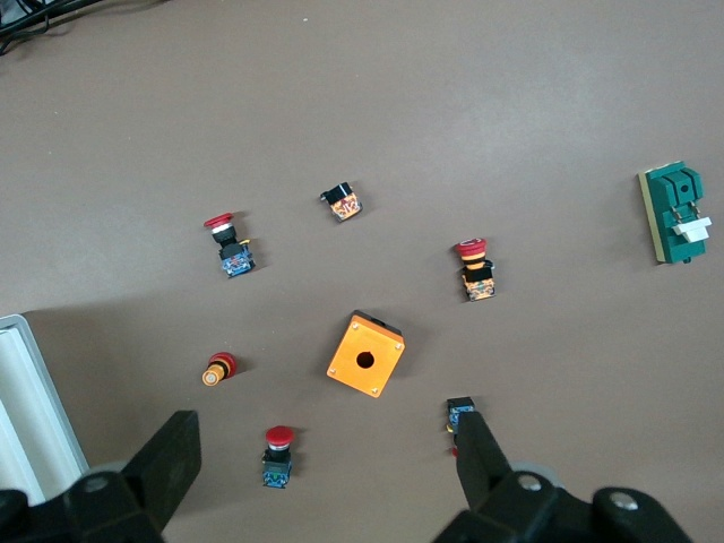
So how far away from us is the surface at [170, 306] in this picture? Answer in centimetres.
About 59.7 cm
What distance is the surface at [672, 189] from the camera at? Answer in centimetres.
About 51.7 cm
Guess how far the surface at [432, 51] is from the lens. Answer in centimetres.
About 53.8 cm
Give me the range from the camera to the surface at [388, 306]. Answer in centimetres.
About 59.1 cm
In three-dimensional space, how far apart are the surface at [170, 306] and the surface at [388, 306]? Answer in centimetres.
About 29.8 cm
